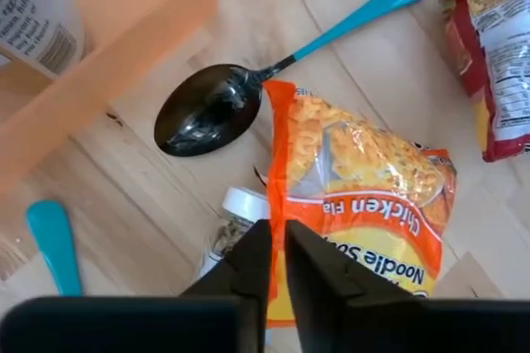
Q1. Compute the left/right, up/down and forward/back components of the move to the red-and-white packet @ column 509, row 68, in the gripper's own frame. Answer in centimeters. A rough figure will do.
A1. Move 13 cm right, 5 cm up and 8 cm forward.

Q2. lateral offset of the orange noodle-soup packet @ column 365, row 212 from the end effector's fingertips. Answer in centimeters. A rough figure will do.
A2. It's 4 cm right.

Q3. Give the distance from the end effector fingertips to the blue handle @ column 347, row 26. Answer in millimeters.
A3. 146 mm in a straight line.

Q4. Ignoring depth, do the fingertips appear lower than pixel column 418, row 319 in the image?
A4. No.

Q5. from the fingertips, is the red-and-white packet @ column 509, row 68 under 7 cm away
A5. no

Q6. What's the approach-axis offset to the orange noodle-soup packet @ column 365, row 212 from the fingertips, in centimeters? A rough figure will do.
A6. 3 cm.

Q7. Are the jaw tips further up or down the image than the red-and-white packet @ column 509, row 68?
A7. The jaw tips are further down in the image.

